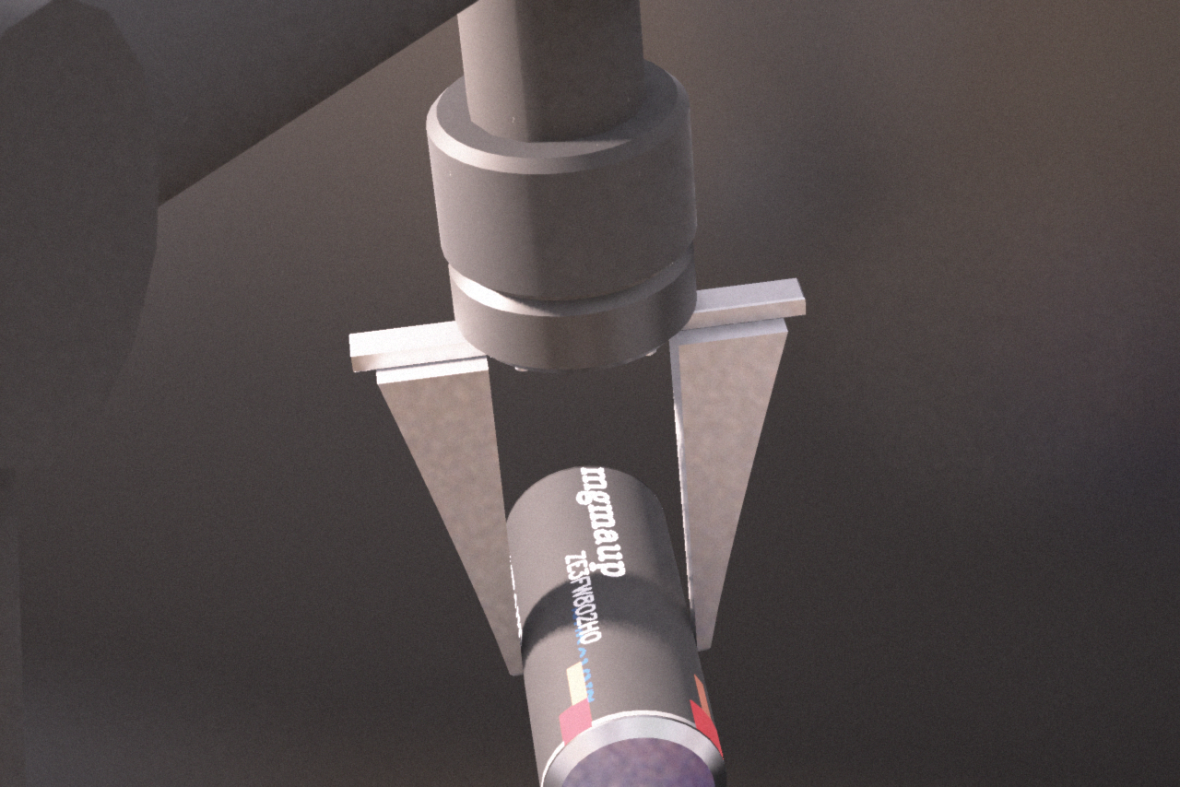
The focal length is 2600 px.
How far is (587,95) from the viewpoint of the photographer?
665 millimetres

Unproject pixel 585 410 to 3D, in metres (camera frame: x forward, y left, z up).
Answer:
(0.998, 0.002, -0.007)

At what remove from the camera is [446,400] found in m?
0.721

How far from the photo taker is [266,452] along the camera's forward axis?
3.408ft

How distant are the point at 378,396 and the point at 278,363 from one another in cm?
4.2

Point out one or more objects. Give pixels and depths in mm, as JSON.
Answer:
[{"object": "can", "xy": [607, 638], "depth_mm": 755}]

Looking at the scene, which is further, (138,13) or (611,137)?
(611,137)

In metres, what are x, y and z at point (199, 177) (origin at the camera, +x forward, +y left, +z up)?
(0.427, 0.064, 0.036)

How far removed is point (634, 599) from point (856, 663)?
0.270 m

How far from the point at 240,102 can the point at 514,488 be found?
606 mm

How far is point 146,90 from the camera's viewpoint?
0.357 metres

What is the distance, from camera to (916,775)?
103.8 cm

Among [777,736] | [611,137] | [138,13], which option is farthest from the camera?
[777,736]

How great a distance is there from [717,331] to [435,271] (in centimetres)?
28.0

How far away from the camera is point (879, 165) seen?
928mm

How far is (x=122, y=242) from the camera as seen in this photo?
0.356 m

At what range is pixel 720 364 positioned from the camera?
0.725 metres

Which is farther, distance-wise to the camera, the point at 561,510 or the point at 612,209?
the point at 561,510
